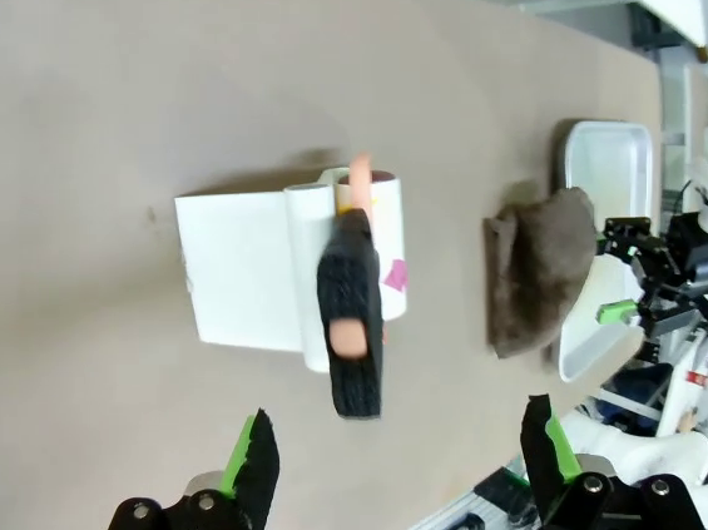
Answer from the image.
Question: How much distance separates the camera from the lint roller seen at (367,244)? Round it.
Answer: About 20 centimetres from the camera.

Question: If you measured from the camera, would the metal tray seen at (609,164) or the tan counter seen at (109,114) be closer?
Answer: The tan counter is nearer.

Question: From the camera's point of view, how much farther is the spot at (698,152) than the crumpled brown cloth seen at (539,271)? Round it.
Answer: Around 101 centimetres deeper.

